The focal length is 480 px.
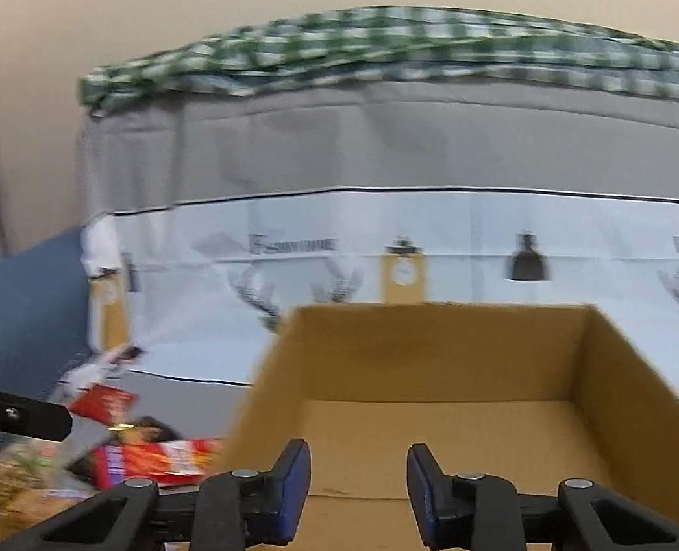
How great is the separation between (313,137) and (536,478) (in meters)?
0.529

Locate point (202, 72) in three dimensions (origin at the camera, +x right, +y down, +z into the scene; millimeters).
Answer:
(-205, -311, 669)

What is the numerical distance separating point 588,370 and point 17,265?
2.335 ft

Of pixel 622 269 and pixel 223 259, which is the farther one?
pixel 223 259

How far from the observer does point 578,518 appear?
0.220 ft

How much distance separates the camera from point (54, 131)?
0.911 metres

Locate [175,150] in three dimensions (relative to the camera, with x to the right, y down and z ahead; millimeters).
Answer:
(-251, -197, 705)

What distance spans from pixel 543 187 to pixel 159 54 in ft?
2.062

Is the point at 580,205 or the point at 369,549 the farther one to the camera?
the point at 580,205

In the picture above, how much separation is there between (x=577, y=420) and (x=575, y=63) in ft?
1.717

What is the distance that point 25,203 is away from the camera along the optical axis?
967mm

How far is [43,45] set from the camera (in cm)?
85.3

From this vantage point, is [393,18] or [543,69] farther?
[393,18]

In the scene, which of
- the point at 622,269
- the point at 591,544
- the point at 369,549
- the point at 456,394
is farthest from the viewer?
the point at 622,269

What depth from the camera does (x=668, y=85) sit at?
60.0 cm

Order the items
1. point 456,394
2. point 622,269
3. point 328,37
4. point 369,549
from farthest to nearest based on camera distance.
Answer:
1. point 328,37
2. point 622,269
3. point 456,394
4. point 369,549

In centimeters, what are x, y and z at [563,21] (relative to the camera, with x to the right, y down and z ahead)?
(39.1, -47.3, 72.3)

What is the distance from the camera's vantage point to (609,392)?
14.22 inches

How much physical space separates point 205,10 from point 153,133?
12.48 inches

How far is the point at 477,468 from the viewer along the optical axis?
365 mm

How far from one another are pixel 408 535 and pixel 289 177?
0.514 meters

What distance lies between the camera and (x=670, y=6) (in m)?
0.678

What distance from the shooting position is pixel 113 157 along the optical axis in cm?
69.4
